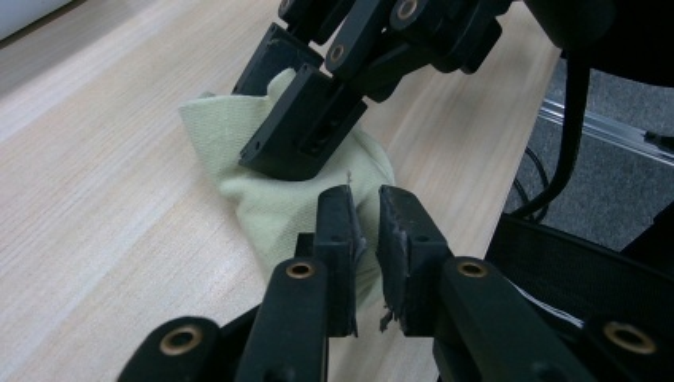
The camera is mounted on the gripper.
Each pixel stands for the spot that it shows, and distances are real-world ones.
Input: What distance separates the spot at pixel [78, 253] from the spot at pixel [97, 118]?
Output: 6.5 cm
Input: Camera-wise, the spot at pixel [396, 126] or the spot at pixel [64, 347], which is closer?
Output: the spot at pixel [64, 347]
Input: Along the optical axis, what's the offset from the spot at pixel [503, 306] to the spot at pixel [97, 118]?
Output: 9.6 cm
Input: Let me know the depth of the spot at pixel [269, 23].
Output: 19.2 cm
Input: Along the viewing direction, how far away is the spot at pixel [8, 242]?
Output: 12.3 cm
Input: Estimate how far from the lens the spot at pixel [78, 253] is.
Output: 12.1 cm
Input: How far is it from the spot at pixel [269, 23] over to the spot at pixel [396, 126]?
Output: 9.8 cm
